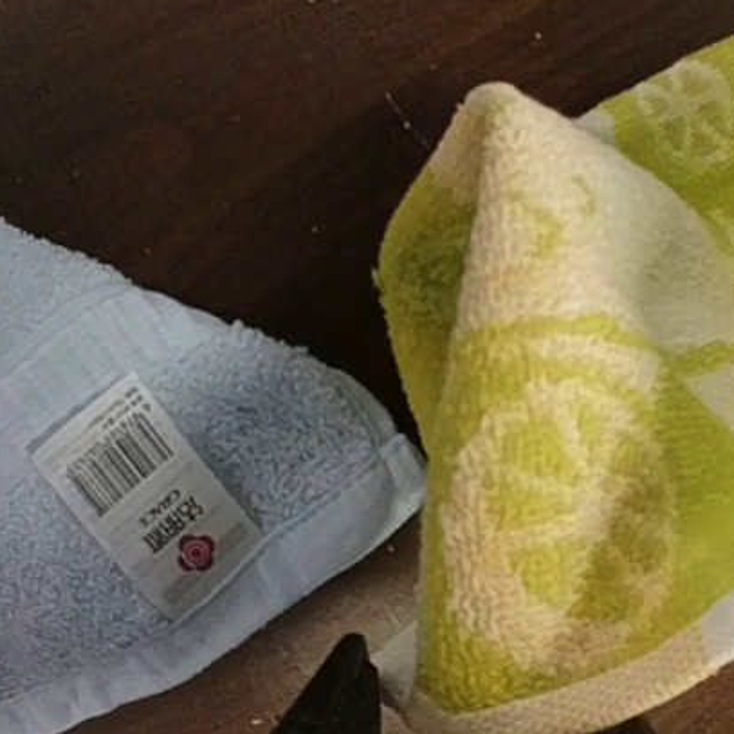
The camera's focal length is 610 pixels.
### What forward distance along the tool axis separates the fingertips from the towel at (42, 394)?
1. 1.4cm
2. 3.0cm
2

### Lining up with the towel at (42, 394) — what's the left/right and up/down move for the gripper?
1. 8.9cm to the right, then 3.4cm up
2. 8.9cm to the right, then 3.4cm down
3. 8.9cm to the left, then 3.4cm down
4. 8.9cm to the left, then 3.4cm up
4

